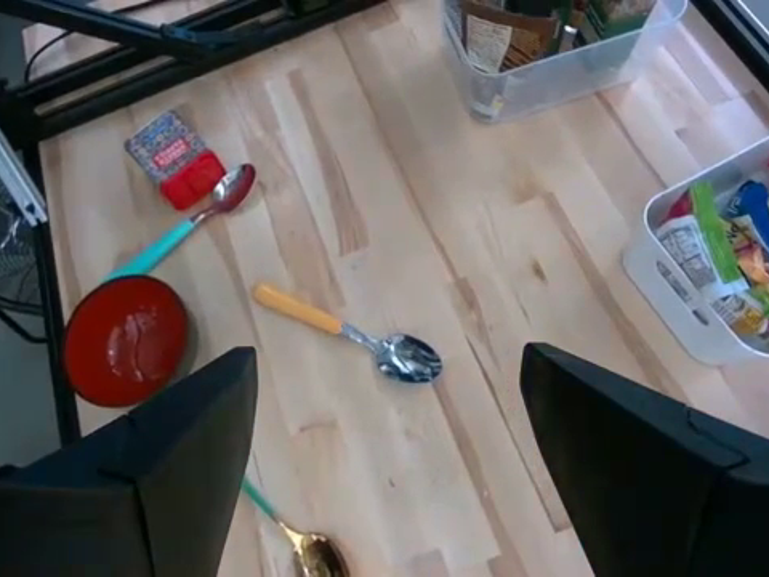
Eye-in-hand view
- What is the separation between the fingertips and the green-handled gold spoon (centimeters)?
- roughly 35.1 cm
